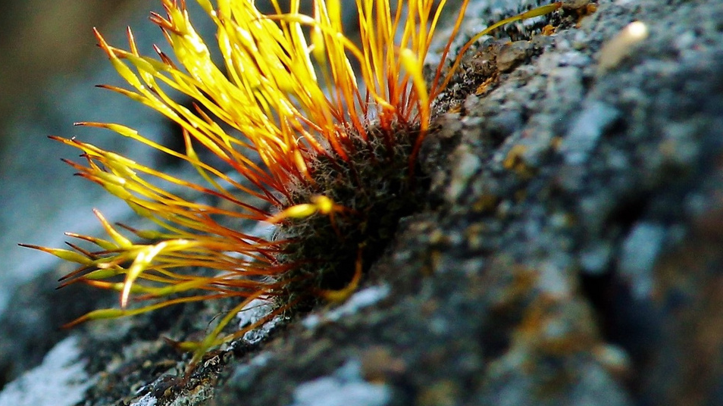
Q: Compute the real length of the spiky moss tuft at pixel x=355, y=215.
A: I'd put the spiky moss tuft at pixel x=355, y=215 at 1.3 centimetres.
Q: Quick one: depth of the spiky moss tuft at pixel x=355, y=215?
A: It's about 6.4 centimetres away.
